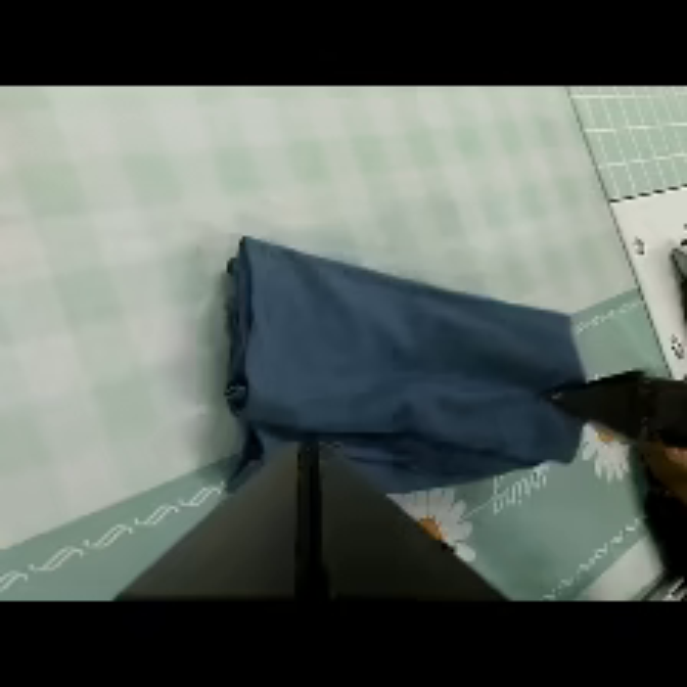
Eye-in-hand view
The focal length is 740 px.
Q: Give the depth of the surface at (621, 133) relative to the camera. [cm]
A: Around 97.6 cm.
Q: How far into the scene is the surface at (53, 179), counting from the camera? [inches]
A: Around 19.2 in.
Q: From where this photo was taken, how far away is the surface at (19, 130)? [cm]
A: Around 48.1 cm.
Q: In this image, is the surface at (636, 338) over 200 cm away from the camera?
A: No.
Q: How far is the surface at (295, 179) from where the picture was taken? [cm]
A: Around 61.6 cm.
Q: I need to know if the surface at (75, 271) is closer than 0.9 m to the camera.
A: Yes.
